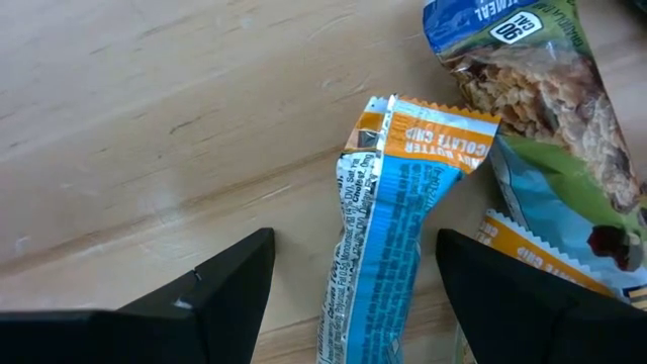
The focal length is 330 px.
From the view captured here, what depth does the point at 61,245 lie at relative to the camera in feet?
0.35

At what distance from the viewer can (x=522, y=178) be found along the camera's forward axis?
8.3 cm

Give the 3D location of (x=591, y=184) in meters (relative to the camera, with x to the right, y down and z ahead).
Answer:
(0.062, 0.000, 0.076)

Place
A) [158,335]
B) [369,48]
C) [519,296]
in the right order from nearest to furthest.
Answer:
[158,335], [519,296], [369,48]

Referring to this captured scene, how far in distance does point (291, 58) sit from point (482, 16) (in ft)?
0.16

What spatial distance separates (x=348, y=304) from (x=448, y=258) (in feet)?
0.11

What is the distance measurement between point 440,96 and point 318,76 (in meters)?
0.03

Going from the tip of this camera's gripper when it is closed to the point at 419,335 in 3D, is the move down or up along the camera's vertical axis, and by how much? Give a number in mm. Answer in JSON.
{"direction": "down", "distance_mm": 34}

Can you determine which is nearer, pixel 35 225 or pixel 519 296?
pixel 519 296

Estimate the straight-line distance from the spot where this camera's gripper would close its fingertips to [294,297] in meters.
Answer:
0.03

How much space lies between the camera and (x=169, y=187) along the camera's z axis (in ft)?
0.33

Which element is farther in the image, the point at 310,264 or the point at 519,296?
the point at 310,264

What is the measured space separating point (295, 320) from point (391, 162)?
70 mm

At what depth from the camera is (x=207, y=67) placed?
0.294 ft

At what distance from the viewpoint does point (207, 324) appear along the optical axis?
0.198ft

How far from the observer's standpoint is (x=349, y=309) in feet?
0.28

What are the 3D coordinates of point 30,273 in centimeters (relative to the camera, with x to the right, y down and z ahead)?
(-9.9, 3.0, 10.9)

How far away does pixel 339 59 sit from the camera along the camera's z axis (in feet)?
0.29

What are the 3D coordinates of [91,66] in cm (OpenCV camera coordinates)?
(-6.5, -3.3, 9.0)

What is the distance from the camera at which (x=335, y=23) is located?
0.283 feet

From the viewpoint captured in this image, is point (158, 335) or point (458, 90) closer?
point (158, 335)

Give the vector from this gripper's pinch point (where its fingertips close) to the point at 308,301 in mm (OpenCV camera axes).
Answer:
(-16, 21, 3)

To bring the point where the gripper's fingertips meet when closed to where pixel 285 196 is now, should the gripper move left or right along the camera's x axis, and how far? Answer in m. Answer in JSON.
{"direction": "left", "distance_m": 0.023}

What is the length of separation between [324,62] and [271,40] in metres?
0.01

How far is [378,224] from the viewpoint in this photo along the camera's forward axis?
0.08 metres

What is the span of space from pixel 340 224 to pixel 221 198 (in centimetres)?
3.8

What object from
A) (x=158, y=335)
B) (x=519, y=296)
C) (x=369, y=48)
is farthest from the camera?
(x=369, y=48)
